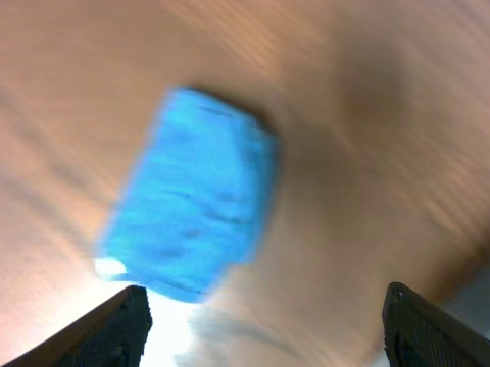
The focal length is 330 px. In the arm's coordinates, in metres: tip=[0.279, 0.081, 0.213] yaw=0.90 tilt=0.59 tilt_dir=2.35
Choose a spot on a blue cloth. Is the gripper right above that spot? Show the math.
Blue cloth: at (187, 223)
Spot straight below the gripper: (238, 251)
Gap right in the picture ≈ -0.044 m
Gap up in the picture ≈ 0.024 m
Picture right, in the arm's axes = (cos(yaw), sin(yaw)) = (cos(0.90), sin(0.90)) = (0.622, 0.783)
Picture up, in the arm's axes = (-sin(yaw), cos(yaw)) = (-0.783, 0.622)
Move = gap right · picture right + gap up · picture up = -0.044 · (0.622, 0.783) + 0.024 · (-0.783, 0.622) = (-0.046, -0.020) m
Target = tip + move = (0.279, 0.081) + (-0.046, -0.020) = (0.233, 0.061) m
Length of the move = √((-0.046)² + (-0.020)²) = 0.050 m
Lined up (within 0.02 m)? 0.050 ≥ 0.02, so no
